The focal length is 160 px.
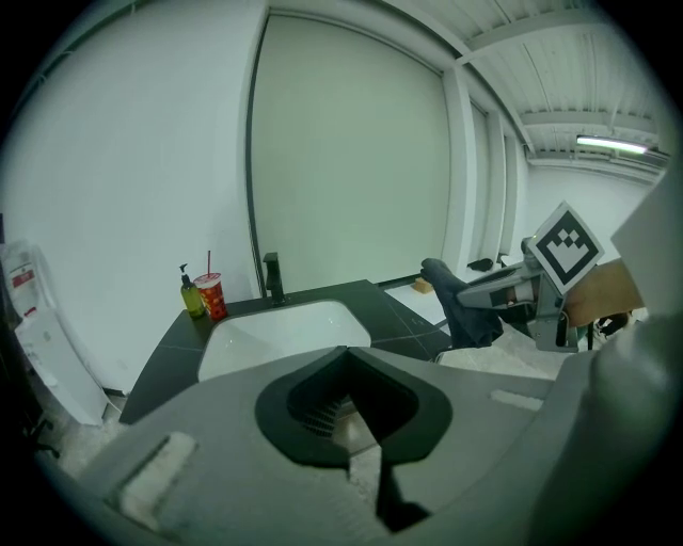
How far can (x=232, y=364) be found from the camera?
348mm

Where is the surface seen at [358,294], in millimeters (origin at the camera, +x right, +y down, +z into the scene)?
(57, 96, 617)

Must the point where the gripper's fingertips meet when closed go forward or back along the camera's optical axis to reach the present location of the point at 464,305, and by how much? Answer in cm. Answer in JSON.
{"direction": "forward", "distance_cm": 8.4}

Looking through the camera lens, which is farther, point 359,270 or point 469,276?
point 469,276

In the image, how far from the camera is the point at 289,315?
52.5cm

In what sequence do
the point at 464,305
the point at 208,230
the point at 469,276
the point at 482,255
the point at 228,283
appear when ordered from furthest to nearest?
1. the point at 482,255
2. the point at 469,276
3. the point at 228,283
4. the point at 208,230
5. the point at 464,305

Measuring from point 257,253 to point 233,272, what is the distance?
0.788 feet

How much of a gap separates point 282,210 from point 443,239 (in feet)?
4.362

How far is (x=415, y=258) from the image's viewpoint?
1.242 meters

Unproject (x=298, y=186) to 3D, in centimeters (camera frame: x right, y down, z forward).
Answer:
(-23.6, -44.2, 77.0)

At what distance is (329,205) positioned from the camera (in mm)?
865

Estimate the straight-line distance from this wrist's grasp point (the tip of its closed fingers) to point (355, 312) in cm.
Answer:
40.2

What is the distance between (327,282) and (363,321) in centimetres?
58.3

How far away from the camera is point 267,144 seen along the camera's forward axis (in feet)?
2.084

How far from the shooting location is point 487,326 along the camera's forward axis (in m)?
0.170

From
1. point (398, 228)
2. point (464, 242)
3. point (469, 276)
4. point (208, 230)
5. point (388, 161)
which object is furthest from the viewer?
point (469, 276)

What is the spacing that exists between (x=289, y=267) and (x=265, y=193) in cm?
41.9

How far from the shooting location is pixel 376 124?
2.559 ft

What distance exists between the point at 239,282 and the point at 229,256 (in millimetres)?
115

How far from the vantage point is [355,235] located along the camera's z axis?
38.74 inches

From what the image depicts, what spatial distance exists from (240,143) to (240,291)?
64.7cm

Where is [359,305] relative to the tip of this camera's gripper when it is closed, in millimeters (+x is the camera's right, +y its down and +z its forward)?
(47, 69, 436)

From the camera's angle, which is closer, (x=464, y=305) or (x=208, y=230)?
(x=464, y=305)

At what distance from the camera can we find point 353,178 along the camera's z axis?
2.827ft

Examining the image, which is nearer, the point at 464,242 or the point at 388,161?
the point at 388,161

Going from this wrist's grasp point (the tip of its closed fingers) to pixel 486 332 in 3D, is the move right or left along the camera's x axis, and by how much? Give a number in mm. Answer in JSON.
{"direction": "right", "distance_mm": 186}

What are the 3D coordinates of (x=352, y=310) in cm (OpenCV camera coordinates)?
(3.1, 13.4, 51.6)
